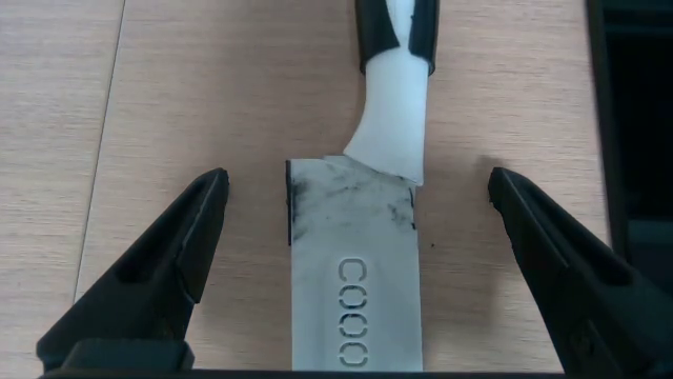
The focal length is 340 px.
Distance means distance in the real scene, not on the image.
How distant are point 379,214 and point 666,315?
0.245 feet

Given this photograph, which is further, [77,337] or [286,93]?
[286,93]

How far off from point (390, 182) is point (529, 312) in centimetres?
7.5

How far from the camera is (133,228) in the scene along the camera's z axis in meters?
0.142

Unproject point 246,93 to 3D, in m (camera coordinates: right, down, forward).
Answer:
(-0.037, -0.041, 0.147)

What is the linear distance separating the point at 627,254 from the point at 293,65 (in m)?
0.153

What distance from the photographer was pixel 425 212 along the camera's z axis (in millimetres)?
137

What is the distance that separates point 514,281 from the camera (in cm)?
13.3

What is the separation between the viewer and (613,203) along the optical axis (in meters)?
0.136

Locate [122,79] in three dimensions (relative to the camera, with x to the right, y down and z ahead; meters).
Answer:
(-0.093, -0.048, 0.149)

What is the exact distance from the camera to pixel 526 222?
0.326 feet

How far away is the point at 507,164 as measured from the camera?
5.47 inches

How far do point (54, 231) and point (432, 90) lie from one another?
0.170 metres

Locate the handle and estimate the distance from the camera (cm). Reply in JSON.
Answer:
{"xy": [399, 31], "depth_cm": 12.5}

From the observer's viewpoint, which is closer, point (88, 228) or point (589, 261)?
point (589, 261)

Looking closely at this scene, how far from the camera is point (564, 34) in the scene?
14.4cm

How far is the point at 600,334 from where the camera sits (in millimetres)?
72

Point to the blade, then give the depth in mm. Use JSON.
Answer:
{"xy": [352, 211], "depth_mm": 121}

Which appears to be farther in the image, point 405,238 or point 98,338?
point 405,238
